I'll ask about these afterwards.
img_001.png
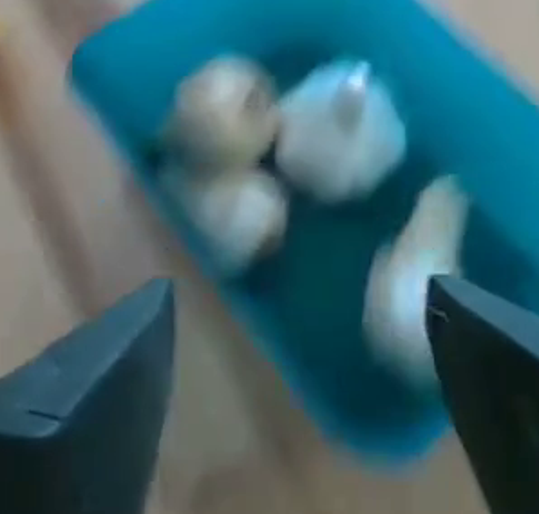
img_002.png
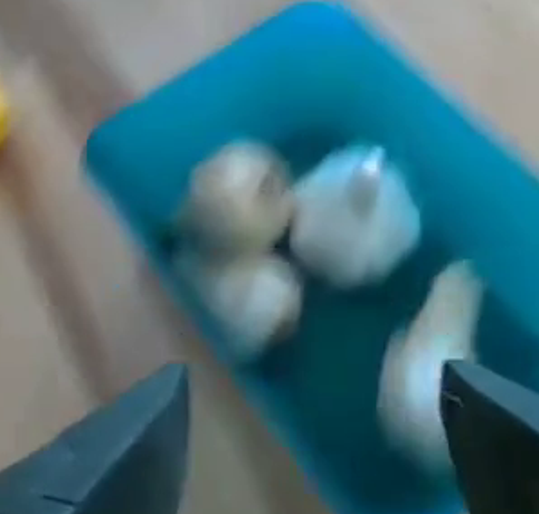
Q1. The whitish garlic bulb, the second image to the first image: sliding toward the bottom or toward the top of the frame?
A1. Toward the top.

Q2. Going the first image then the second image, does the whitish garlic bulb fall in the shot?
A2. Yes.

